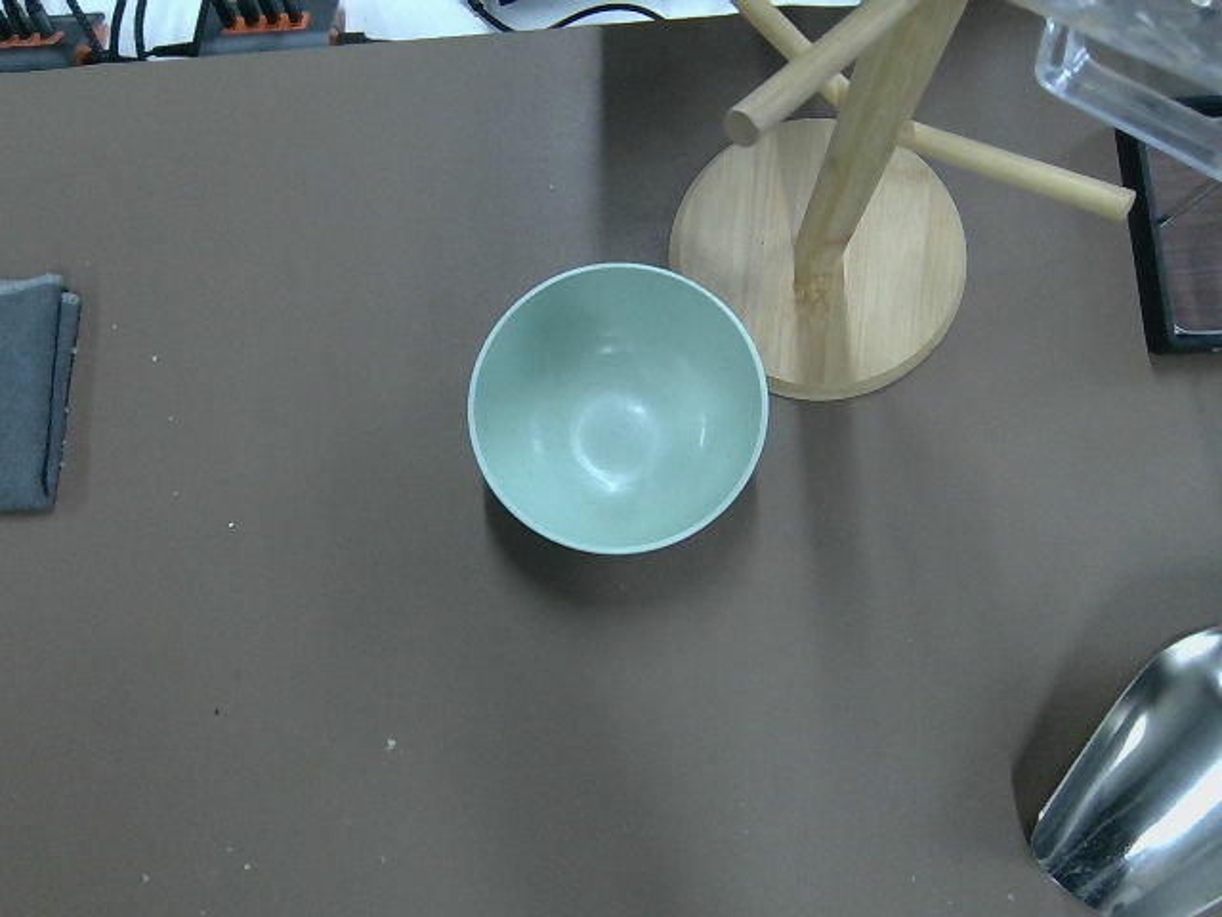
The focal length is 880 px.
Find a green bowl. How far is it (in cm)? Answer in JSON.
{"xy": [615, 405], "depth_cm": 44.1}
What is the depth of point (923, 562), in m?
0.429
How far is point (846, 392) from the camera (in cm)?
44.1
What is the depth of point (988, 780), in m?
0.409
